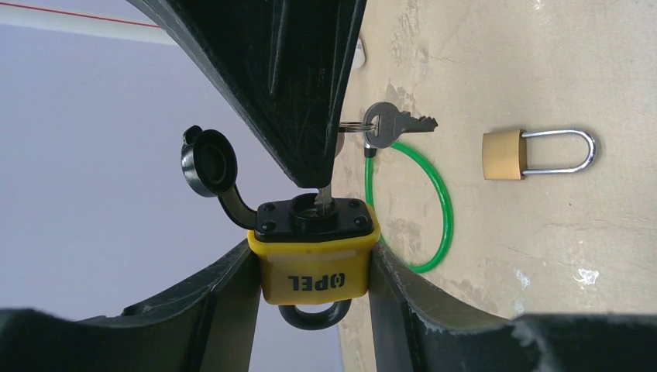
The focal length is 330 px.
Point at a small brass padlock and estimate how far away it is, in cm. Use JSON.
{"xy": [503, 143], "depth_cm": 37.7}
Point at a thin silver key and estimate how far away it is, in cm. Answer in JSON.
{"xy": [397, 123], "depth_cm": 12.1}
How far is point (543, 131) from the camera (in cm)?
35.4
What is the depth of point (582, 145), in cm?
32.5
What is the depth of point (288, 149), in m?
0.11
